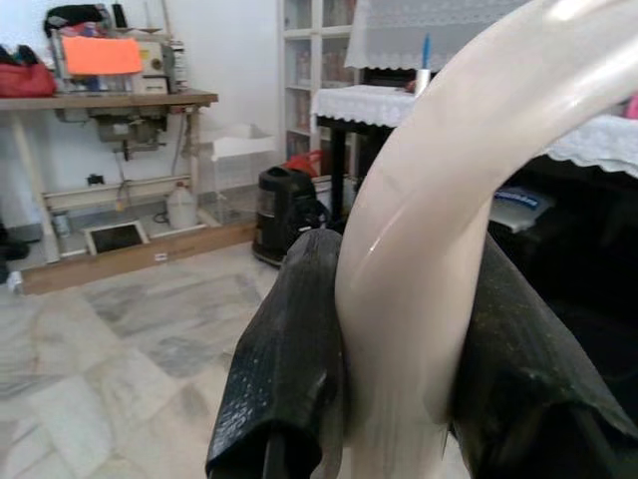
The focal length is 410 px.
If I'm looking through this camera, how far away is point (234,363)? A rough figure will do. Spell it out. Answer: Six centimetres.
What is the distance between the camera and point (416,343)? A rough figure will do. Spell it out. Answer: Six centimetres.
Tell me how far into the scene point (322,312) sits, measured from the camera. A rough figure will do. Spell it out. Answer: Six centimetres.
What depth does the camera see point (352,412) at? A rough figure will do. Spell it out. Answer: Seven centimetres.
